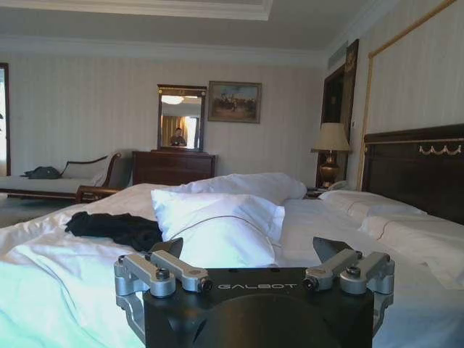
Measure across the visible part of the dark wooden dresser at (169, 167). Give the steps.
Physical size: about 108.0 cm
Edges: (133, 167), (215, 168)
Apparent size = sqrt((215 - 133)^2 + (168 - 167)^2) = 82 px
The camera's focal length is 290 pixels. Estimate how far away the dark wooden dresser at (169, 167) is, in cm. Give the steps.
Depth = focal length * physical size / apparent size = 290 * 108.0 / 82 = 382.0 cm
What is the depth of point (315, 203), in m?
2.25
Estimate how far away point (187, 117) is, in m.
4.12
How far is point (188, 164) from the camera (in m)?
3.79
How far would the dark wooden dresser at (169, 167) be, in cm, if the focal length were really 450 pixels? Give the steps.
Depth = focal length * physical size / apparent size = 450 * 108.0 / 82 = 592.7 cm
